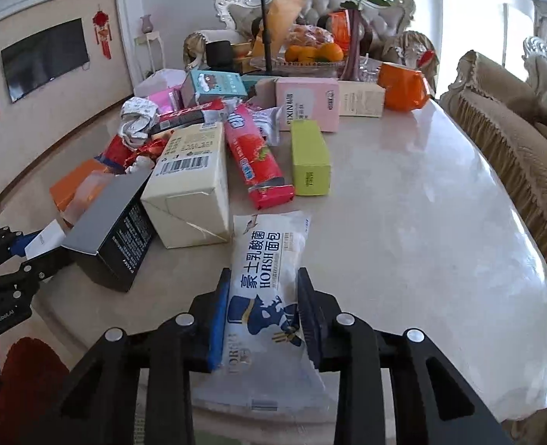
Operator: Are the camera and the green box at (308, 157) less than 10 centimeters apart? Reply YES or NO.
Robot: NO
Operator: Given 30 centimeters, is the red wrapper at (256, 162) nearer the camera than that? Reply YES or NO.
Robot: YES
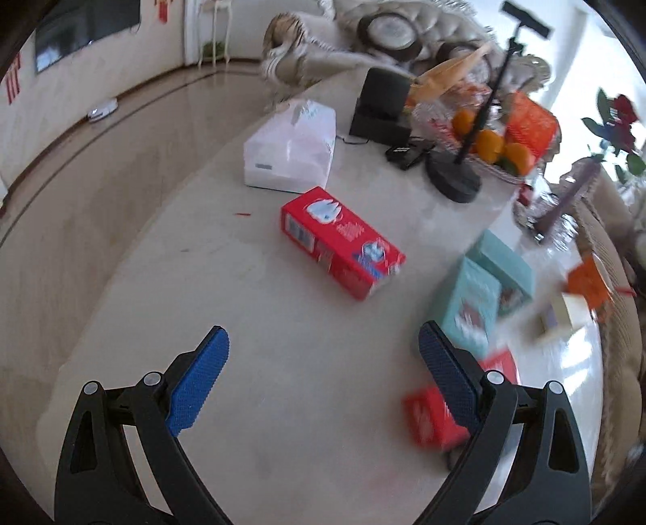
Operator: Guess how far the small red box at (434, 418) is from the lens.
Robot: The depth is 12.7 centimeters.
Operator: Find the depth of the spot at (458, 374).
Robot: Its depth is about 7.1 centimeters.
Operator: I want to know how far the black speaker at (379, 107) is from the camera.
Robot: The camera is 33.6 centimeters from the black speaker at (379, 107).
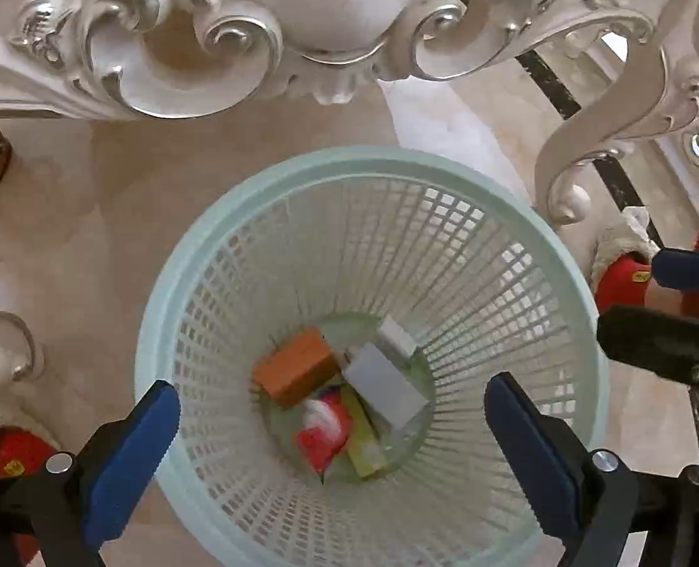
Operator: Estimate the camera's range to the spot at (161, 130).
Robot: That's 48.1 centimeters.
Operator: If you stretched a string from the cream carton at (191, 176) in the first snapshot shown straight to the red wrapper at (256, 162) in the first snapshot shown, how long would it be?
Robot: ~5.9 centimeters
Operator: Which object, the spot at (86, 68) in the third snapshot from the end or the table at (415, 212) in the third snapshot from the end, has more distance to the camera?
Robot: It would be the spot at (86, 68) in the third snapshot from the end.
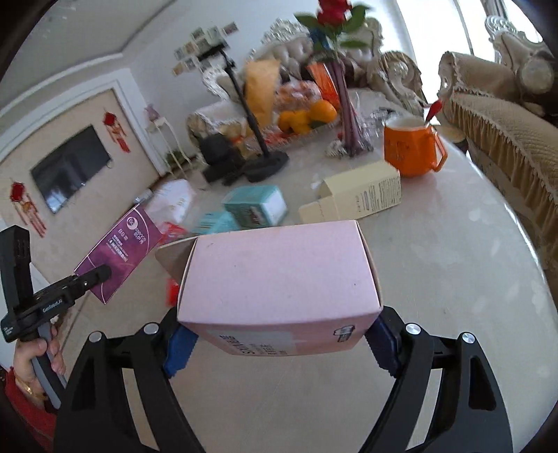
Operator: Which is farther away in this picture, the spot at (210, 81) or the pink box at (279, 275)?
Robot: The spot at (210, 81) lies farther out.
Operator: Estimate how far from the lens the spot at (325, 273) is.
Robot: Maybe 7.6 centimeters.
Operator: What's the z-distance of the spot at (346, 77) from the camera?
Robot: About 130.6 centimeters from the camera.
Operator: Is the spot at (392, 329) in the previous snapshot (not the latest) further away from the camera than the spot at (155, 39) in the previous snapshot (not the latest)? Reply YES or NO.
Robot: YES
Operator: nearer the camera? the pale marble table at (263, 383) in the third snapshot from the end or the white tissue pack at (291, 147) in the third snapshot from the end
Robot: The pale marble table, I think.
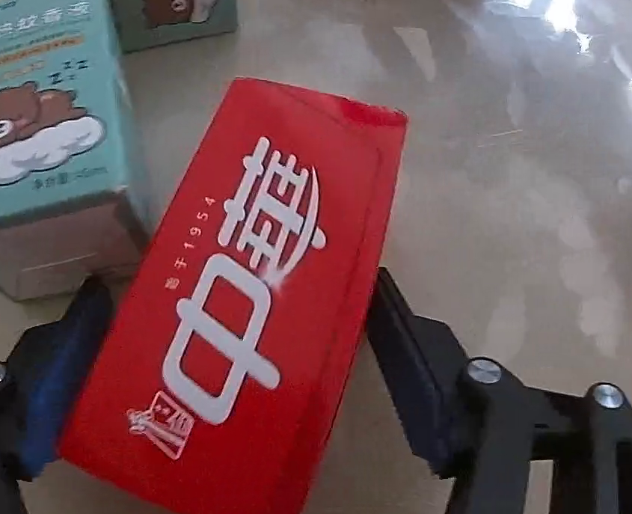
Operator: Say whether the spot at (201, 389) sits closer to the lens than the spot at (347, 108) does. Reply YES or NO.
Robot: YES
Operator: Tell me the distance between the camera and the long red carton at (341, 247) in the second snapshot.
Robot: The camera is 19.4 centimeters from the long red carton at (341, 247) in the second snapshot.
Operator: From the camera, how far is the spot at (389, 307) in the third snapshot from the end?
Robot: Somewhere near 37.2 centimeters.
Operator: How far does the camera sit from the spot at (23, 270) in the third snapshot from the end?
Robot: That's 37.9 centimeters.
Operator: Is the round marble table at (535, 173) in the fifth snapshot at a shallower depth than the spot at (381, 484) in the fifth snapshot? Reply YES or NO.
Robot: NO
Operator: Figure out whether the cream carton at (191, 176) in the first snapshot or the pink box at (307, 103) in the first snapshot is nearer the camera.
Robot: Closer: the cream carton
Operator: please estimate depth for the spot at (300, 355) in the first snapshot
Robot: The camera is 8.4 centimeters from the spot at (300, 355) in the first snapshot.
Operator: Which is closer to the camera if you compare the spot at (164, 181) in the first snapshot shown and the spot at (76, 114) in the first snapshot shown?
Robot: Should be the spot at (164, 181) in the first snapshot shown.
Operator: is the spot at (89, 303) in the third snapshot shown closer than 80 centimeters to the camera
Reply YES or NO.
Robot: YES
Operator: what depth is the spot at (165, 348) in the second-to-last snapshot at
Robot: About 6.2 centimeters from the camera.
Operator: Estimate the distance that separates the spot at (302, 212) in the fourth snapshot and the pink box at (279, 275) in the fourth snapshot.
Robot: roughly 18.1 centimeters
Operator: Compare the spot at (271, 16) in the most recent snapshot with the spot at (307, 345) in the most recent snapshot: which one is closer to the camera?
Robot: That would be the spot at (307, 345) in the most recent snapshot.
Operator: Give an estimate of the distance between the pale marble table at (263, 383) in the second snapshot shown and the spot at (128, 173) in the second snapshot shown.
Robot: Around 145.4 centimeters.
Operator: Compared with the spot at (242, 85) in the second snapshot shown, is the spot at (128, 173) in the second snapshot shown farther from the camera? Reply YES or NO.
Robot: NO
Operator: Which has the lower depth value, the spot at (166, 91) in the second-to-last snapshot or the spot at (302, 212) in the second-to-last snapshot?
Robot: The spot at (302, 212) in the second-to-last snapshot is nearer the lens.
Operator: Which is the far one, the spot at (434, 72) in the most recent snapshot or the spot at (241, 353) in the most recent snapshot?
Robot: The spot at (434, 72) in the most recent snapshot is further away.
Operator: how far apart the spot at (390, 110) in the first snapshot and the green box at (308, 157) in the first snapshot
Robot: The distance is about 29.1 centimeters.
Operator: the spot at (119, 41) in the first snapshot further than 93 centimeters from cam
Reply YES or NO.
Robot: YES
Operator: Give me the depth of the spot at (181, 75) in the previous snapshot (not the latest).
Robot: Roughly 226.2 centimeters from the viewpoint.
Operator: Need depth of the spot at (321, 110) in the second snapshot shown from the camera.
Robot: Looks like 27.1 centimeters.
